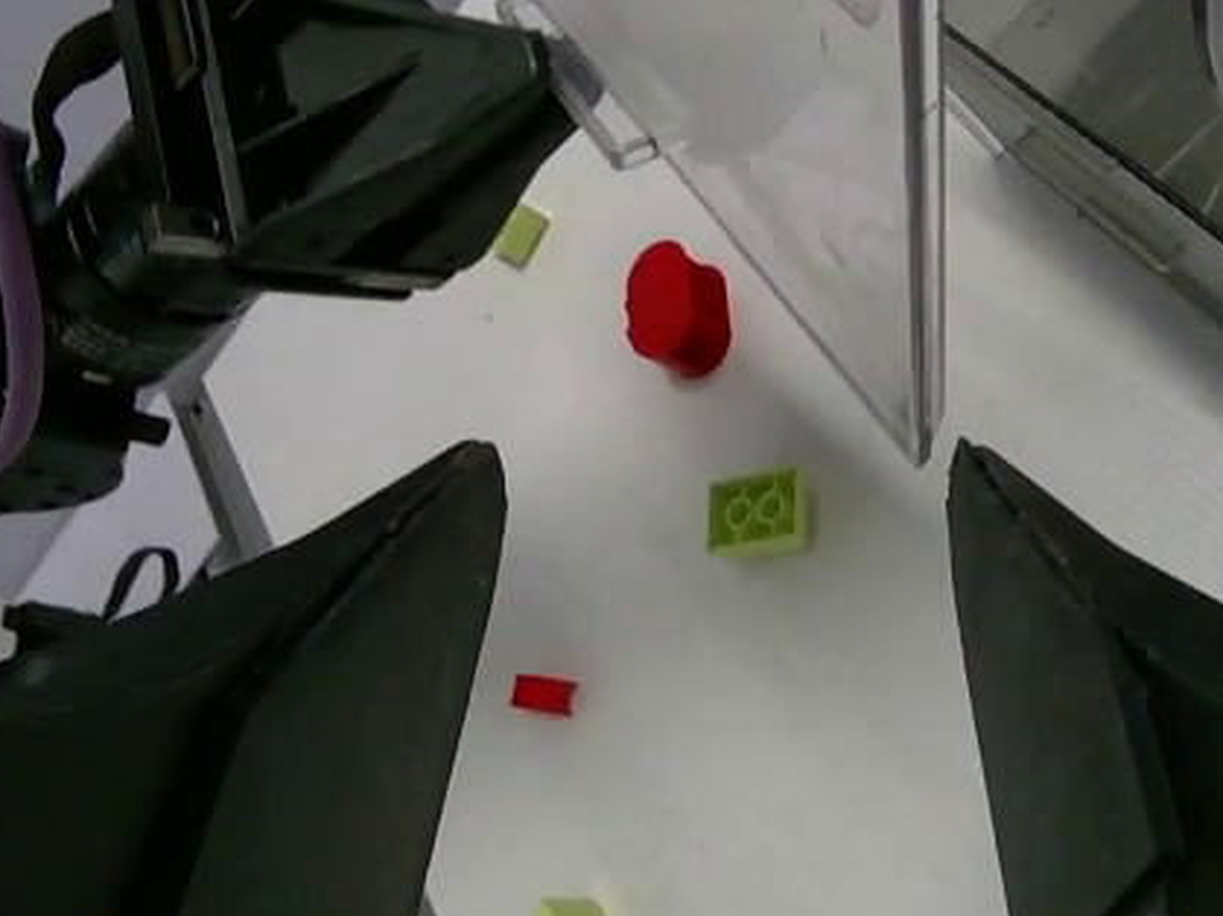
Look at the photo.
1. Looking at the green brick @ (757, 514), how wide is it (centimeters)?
3.5 centimeters.
